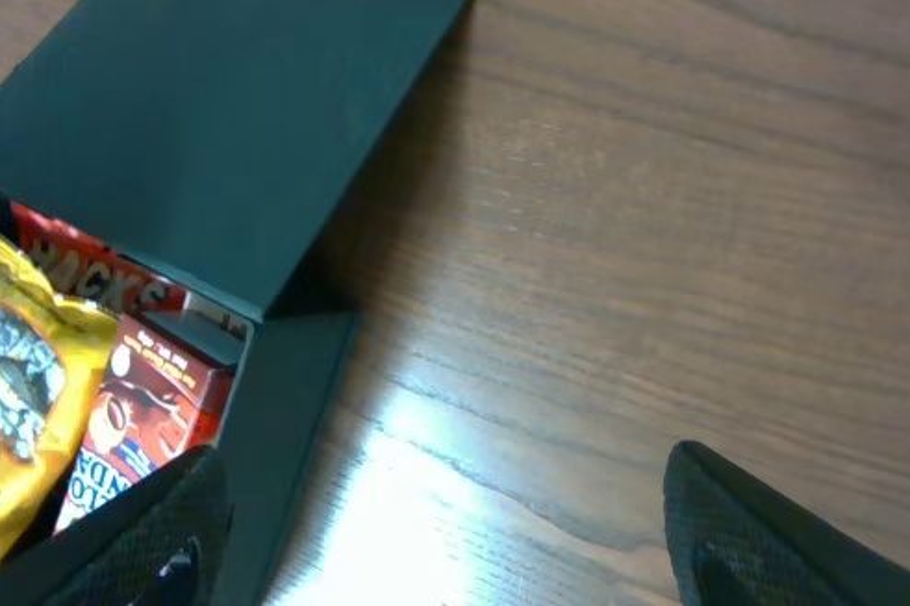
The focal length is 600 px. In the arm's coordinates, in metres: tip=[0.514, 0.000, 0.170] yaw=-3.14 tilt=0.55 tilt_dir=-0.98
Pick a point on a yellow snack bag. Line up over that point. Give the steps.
Yellow snack bag: at (0, 429)
Where the gripper would land: (571, 359)
Offset right in the picture ≈ -0.273 m
Offset up in the picture ≈ -0.042 m
Picture right, in the arm's axes = (cos(yaw), sin(yaw)) = (cos(-3.14), sin(-3.14)) = (-1.000, -0.002)
Picture up, in the arm's axes = (-sin(yaw), cos(yaw)) = (0.002, -1.000)
Move = offset right × picture right + offset up × picture up = -0.273 × (-1.000, -0.002) + (-0.042) × (0.002, -1.000) = (0.273, 0.043) m
New position = tip + move = (0.514, 0.000) + (0.273, 0.043) = (0.787, 0.043) m
Distance to move = √(0.273² + 0.043²) = 0.276 m
Lined up before the move (within 0.02 m)? 0.276 ≥ 0.02, so no
